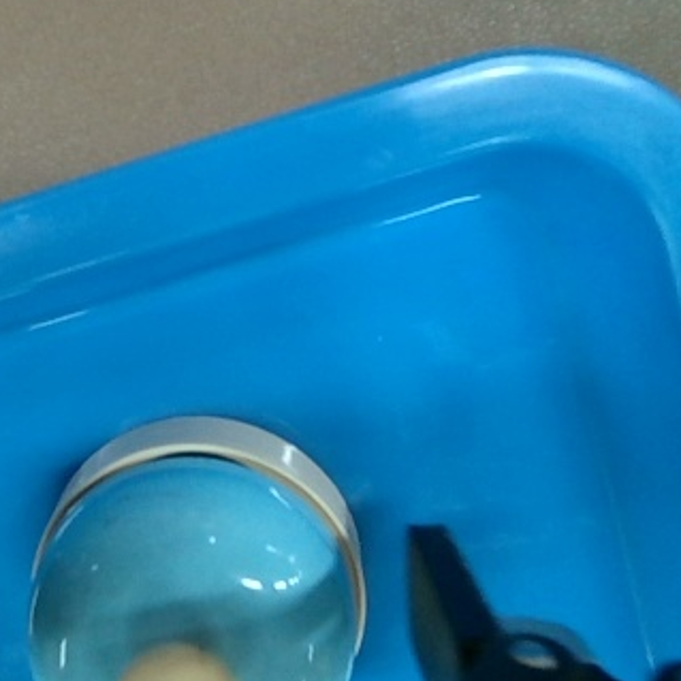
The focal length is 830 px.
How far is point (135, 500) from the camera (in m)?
0.139
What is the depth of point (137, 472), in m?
0.145
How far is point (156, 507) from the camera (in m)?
0.138
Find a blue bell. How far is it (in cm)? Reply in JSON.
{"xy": [199, 588], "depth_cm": 13.1}
